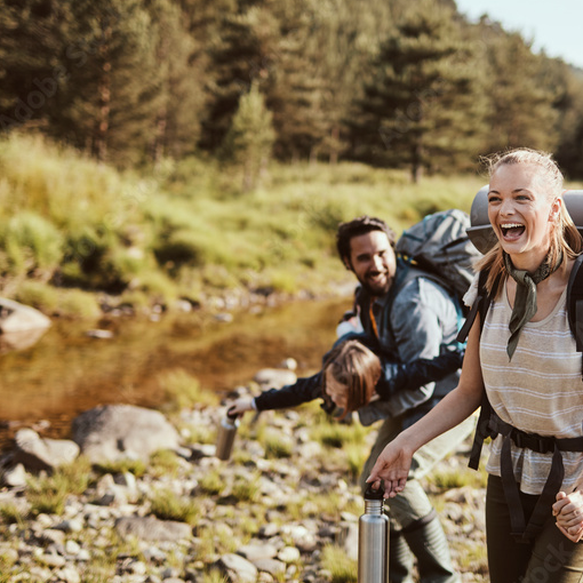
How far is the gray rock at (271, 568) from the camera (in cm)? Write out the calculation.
Opposite edges: (253, 561), (285, 572)
Actual span ≈ 24.0 cm
Apparent span = sqrt((285 - 253)^2 + (572 - 561)^2) = 34 px
Focal length ≈ 610 px
Depth = focal length * actual span / apparent span = 610 * 24.0 / 34 = 430.6 cm
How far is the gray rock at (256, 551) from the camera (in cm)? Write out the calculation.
Opposite edges: (238, 554), (274, 546)
Actual span ≈ 27.6 cm
Apparent span = sqrt((274 - 238)^2 + (554 - 546)^2) = 37 px
Depth = focal length * actual span / apparent span = 610 * 27.6 / 37 = 455.0 cm
